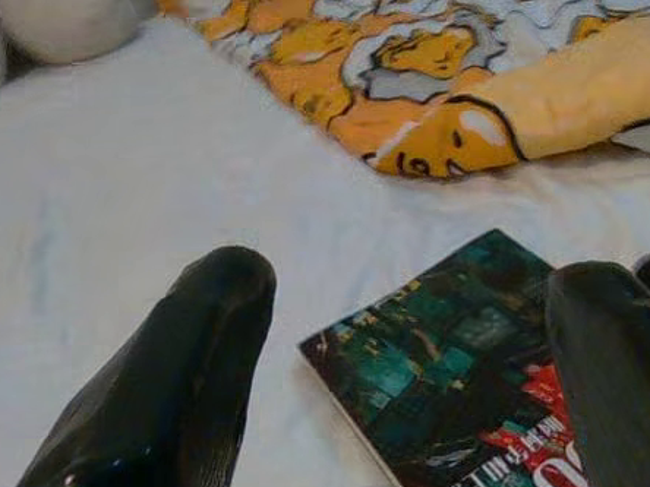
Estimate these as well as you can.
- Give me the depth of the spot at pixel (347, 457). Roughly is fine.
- around 275 mm
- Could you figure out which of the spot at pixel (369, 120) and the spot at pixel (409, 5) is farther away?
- the spot at pixel (409, 5)
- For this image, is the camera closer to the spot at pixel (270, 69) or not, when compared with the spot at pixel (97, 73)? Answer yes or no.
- yes
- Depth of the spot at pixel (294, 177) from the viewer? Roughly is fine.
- around 490 mm
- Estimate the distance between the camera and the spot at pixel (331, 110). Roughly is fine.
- around 539 mm
